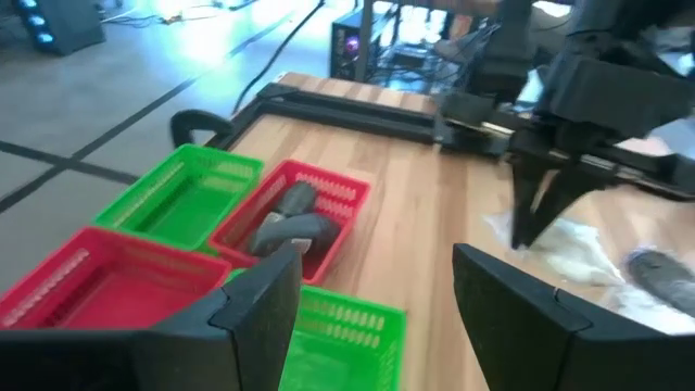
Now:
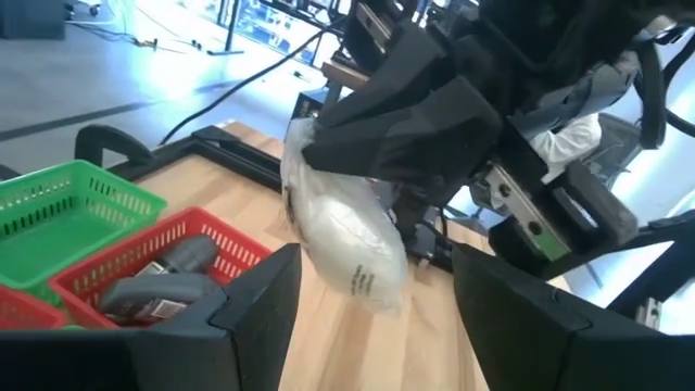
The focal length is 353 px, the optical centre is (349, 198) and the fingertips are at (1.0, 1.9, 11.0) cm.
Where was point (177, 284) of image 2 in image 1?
[297, 224]
